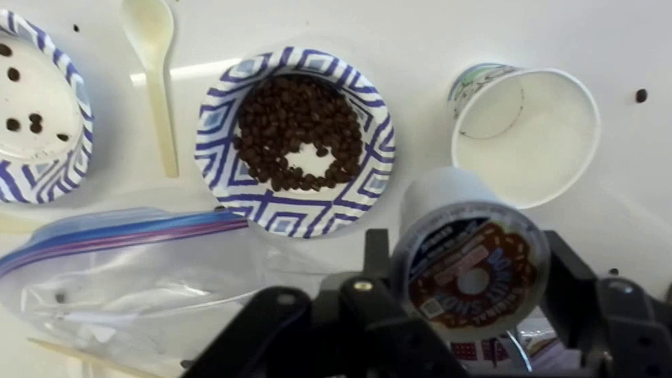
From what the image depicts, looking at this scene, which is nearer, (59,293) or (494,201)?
(494,201)

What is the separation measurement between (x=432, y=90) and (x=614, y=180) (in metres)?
0.18

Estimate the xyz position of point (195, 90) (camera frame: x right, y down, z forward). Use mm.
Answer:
(-110, -77, 402)

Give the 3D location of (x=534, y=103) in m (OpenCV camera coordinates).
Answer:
(0.153, -0.066, 0.377)

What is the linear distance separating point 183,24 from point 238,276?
8.51 inches

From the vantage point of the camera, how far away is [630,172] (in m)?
0.42

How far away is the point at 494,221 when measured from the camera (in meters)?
0.14

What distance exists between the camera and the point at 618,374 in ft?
0.27

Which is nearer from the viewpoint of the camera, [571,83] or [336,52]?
[571,83]

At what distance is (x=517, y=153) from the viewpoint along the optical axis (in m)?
0.36

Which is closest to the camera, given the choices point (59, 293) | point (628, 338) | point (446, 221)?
point (628, 338)

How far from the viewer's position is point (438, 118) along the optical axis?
0.40 meters

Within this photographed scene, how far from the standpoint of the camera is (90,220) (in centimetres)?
42.8

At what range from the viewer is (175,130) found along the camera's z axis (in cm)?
41.5

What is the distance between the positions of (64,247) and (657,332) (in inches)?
16.86

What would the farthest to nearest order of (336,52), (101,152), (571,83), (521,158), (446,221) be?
1. (101,152)
2. (336,52)
3. (521,158)
4. (571,83)
5. (446,221)

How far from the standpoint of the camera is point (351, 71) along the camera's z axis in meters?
0.36

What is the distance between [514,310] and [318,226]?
0.27 meters

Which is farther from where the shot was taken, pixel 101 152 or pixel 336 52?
pixel 101 152

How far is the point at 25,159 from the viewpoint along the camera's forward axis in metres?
0.42

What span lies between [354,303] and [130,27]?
0.34m

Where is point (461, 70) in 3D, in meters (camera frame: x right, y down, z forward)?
(0.099, -0.093, 0.388)

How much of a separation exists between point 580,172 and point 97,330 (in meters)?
0.39
